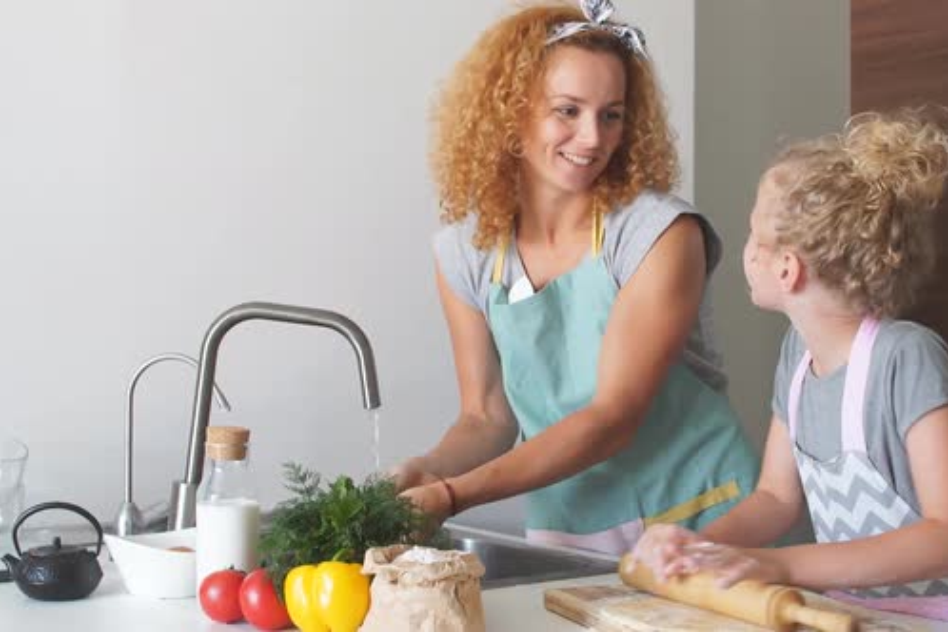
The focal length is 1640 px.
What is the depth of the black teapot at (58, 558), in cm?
168.2
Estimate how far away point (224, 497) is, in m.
1.67
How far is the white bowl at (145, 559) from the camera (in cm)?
170.2
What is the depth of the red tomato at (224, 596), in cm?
157.2
